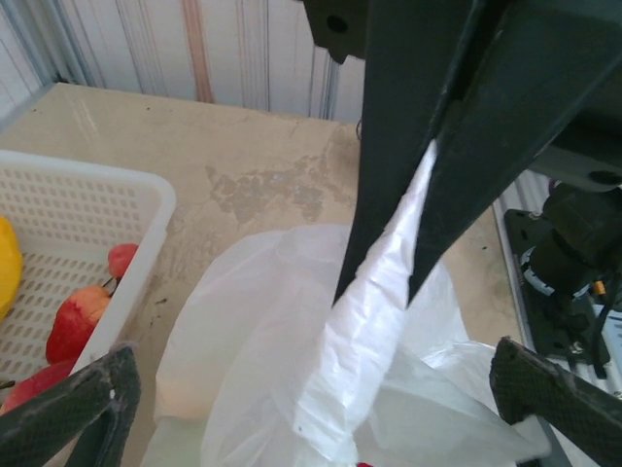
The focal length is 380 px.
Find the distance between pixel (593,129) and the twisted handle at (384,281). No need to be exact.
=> approximately 76 mm
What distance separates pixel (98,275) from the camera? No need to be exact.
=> approximately 396 mm
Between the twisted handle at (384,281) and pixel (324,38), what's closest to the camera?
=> the twisted handle at (384,281)
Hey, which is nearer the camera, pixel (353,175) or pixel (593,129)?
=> pixel (593,129)
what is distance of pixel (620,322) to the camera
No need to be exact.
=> approximately 407 mm
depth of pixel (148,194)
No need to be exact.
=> approximately 356 mm
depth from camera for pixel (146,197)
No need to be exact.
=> approximately 360 mm
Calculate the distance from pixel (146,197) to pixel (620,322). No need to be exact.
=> approximately 513 mm
